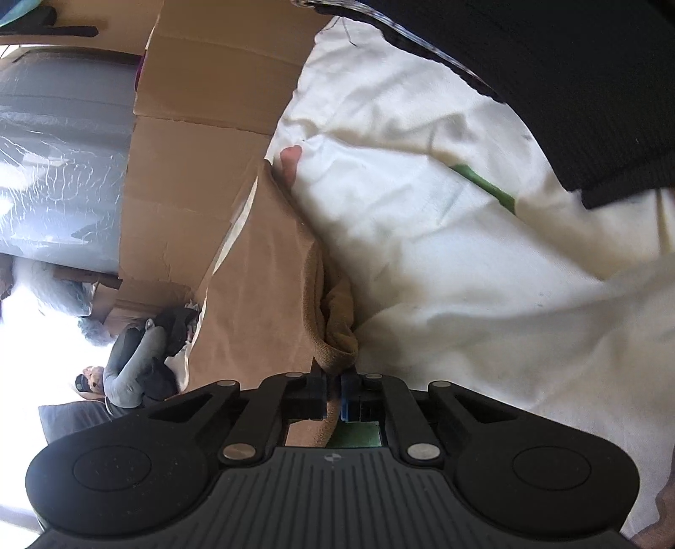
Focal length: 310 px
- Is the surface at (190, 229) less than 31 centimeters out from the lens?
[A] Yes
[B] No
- [B]
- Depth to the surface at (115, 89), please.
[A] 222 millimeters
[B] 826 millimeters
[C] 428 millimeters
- [C]
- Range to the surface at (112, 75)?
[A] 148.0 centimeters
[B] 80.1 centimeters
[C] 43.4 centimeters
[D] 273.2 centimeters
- [C]
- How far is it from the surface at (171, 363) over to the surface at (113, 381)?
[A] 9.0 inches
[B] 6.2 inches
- [A]
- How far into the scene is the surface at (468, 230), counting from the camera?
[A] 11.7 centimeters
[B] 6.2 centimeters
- [A]
